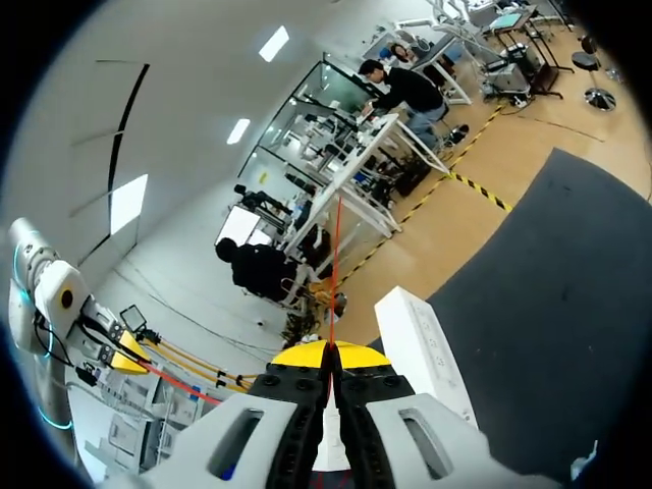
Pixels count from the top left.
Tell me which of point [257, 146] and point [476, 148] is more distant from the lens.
point [257, 146]
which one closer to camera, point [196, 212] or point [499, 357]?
point [499, 357]
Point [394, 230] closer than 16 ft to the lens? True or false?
True
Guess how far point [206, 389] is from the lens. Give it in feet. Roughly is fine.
4
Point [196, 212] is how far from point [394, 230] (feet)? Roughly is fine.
12
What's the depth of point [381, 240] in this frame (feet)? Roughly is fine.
7
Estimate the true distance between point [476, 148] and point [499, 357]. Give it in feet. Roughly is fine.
6
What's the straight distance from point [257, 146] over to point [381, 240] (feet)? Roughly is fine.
15
